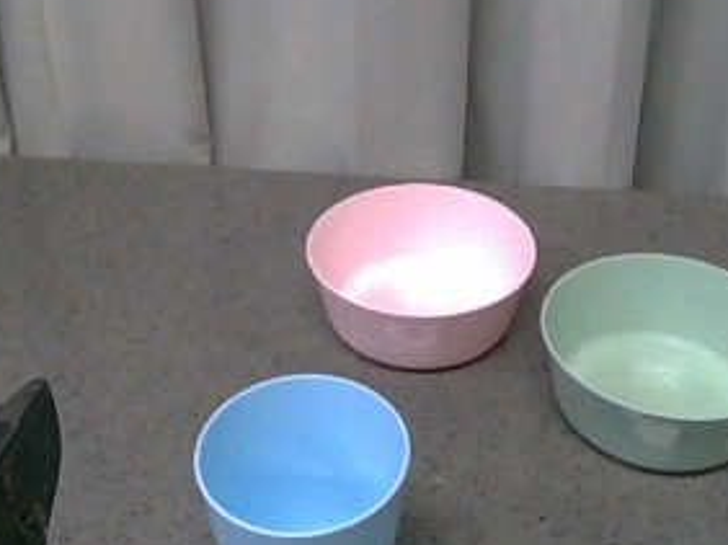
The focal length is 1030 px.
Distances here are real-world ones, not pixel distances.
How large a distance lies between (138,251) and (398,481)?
0.317 meters

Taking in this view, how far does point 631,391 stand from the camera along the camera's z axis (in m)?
0.516

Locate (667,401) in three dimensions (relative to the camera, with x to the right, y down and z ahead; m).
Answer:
(0.149, 0.063, 0.509)

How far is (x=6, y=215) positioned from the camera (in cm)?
66.0

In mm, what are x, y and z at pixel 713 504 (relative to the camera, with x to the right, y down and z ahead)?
(153, 101, 458)

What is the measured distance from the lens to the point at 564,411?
0.488m

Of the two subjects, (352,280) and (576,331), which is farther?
(352,280)

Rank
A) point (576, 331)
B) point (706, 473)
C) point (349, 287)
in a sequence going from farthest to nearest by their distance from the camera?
point (349, 287) → point (576, 331) → point (706, 473)

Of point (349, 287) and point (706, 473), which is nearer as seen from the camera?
point (706, 473)

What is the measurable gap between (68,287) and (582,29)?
345mm

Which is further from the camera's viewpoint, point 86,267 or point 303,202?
point 303,202

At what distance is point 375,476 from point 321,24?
330 mm

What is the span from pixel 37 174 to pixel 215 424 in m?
0.383

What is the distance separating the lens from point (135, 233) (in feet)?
2.104

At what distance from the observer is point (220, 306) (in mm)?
581

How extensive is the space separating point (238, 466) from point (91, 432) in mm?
132

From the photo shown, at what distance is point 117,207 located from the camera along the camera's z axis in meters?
0.664

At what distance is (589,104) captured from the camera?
2.144ft

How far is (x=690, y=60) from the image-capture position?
660 millimetres

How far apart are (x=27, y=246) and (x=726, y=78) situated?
458mm

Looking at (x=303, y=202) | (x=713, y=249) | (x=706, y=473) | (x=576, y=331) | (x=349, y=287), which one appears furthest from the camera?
(x=303, y=202)

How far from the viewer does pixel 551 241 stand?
0.632 meters

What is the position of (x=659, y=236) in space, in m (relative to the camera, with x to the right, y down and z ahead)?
(0.184, -0.023, 0.637)
